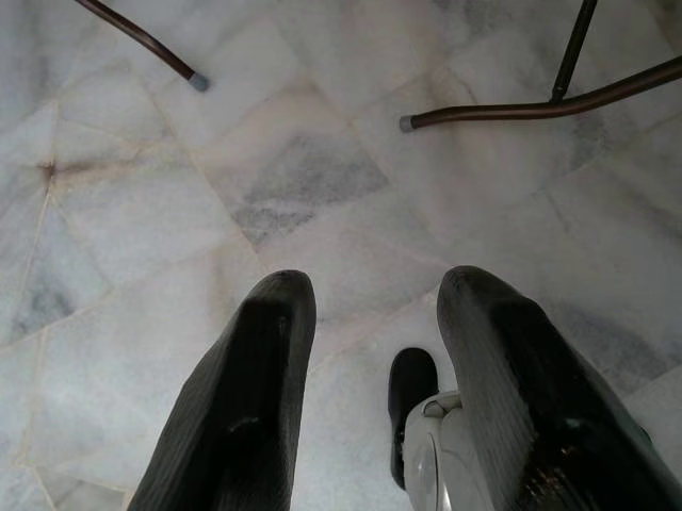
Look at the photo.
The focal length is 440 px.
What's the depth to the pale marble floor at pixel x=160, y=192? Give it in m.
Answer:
0.773
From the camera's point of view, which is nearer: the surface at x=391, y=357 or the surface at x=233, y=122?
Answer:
surface at x=391, y=357
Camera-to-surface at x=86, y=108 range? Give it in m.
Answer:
0.833
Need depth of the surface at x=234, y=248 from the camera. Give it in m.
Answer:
0.737
